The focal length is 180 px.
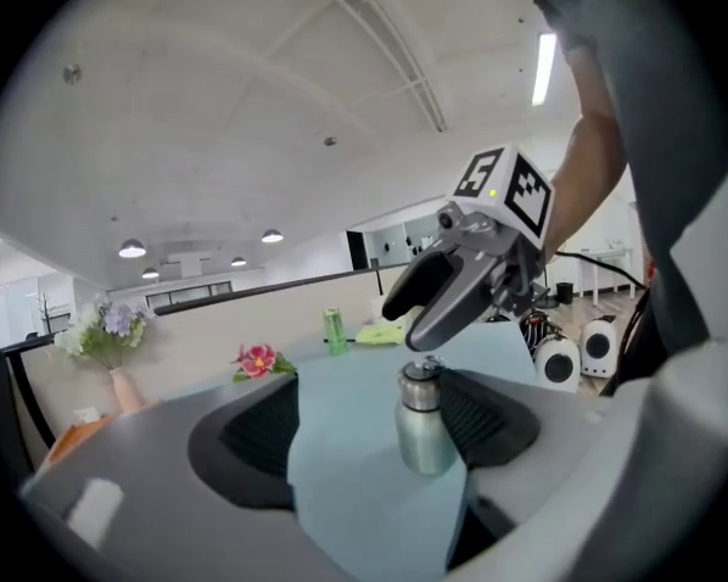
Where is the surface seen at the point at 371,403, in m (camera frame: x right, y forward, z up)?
(0.015, 0.324, -0.218)

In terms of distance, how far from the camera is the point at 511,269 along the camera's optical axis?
5.28 inches

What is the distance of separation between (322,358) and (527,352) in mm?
573

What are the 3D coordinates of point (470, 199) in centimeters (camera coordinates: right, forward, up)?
(9.3, 13.7, 8.0)

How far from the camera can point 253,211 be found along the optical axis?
404.7 centimetres

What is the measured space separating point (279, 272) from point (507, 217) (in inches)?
247.23

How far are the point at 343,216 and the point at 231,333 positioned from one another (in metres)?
4.113

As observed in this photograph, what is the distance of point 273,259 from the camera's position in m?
5.627

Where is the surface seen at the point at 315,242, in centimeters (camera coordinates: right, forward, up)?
(-138.3, 507.6, 138.1)

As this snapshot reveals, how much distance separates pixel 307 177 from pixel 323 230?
1.454 meters

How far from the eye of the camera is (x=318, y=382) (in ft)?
1.409

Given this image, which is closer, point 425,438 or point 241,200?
point 425,438

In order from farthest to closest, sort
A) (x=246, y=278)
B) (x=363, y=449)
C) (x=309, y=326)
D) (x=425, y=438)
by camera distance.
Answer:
(x=246, y=278), (x=309, y=326), (x=363, y=449), (x=425, y=438)

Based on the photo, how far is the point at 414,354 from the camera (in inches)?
19.08

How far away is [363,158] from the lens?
11.077ft

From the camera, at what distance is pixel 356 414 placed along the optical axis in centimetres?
30.0

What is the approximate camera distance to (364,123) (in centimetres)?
237.3

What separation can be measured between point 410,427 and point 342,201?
4.493 metres

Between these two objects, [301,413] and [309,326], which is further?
[309,326]

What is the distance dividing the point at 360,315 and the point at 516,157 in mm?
1129

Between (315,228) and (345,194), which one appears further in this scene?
(315,228)

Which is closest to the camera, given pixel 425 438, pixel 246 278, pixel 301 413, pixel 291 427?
pixel 291 427

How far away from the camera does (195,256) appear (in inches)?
174.01
